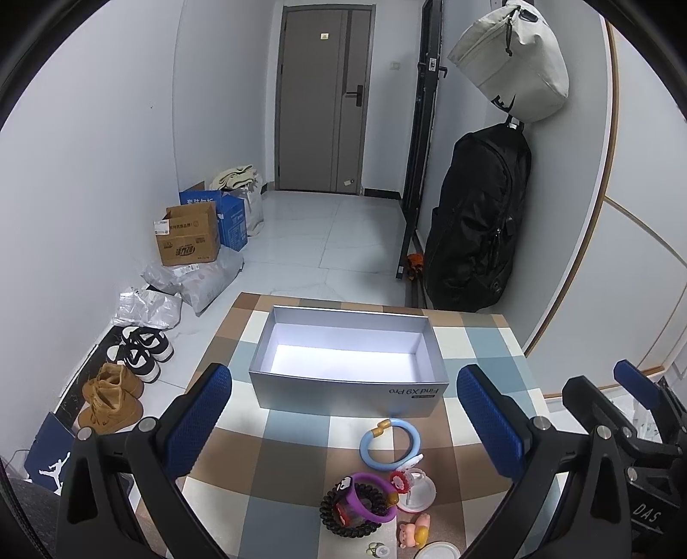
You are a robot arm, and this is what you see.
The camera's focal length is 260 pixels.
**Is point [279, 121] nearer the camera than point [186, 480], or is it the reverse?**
Point [186, 480]

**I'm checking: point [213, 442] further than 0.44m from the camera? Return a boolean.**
False

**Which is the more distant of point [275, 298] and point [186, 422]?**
Point [275, 298]

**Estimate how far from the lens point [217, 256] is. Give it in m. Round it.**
1.07m

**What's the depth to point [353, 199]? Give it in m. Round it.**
2.30m

